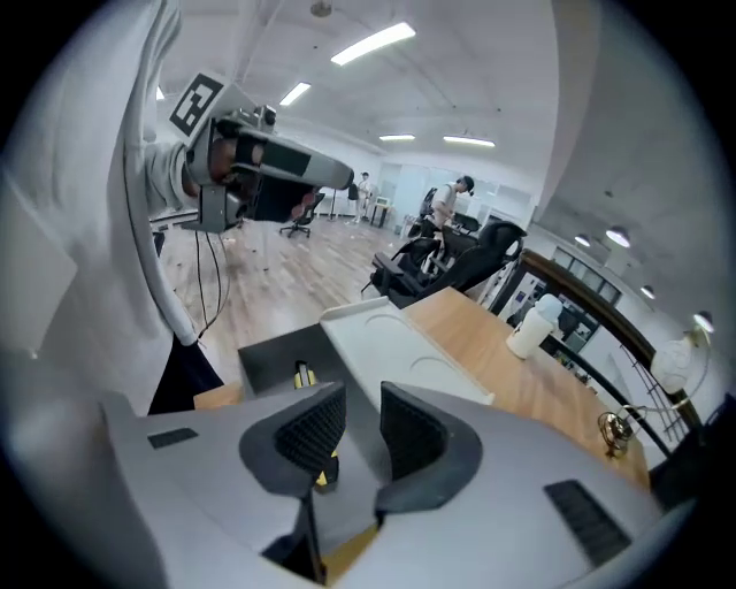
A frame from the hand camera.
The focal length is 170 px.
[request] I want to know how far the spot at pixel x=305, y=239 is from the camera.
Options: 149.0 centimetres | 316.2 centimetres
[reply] 316.2 centimetres
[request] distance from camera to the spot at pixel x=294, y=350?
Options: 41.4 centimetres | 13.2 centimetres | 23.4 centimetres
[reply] 23.4 centimetres
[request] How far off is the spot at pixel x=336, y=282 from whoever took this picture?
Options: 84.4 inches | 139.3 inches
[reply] 84.4 inches
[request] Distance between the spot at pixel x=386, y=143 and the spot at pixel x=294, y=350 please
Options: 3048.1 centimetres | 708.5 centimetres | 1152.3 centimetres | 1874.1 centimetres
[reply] 708.5 centimetres
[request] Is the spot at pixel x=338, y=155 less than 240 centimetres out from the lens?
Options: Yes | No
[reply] No
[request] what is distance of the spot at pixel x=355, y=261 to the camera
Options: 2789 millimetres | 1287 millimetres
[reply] 2789 millimetres
